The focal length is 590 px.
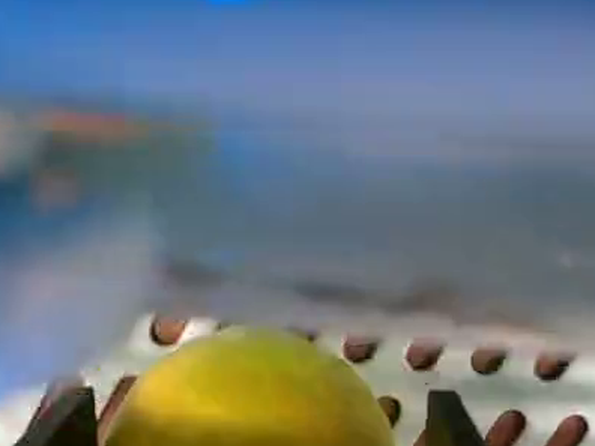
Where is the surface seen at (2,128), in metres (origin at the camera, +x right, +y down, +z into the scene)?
(-0.096, -0.031, 0.188)

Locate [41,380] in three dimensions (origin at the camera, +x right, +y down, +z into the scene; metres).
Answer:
(-0.088, 0.054, 0.200)

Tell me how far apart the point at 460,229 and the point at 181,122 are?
0.098 m

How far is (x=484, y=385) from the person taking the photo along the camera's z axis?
20.1cm

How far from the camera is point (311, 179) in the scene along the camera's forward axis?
0.190 m

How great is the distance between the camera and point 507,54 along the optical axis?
184 mm

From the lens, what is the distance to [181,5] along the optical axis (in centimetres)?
18.2

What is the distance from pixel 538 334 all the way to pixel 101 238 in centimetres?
15.0

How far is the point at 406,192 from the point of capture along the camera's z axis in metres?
0.191

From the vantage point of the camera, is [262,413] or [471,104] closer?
[262,413]

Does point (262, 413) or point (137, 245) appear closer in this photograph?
point (262, 413)

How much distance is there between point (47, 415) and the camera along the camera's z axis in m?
0.124

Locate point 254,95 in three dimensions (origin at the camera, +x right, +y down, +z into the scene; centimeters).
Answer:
(-1.4, -4.1, 18.6)

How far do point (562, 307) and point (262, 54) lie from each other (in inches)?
5.12

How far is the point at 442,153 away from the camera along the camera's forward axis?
0.620 feet

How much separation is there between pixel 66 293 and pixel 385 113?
0.398 feet

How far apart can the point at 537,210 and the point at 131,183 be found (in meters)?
0.133

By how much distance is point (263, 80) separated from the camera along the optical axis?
0.186m

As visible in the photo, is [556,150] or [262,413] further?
[556,150]

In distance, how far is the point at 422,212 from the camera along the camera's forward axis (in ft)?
0.629

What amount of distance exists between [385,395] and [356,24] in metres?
0.124
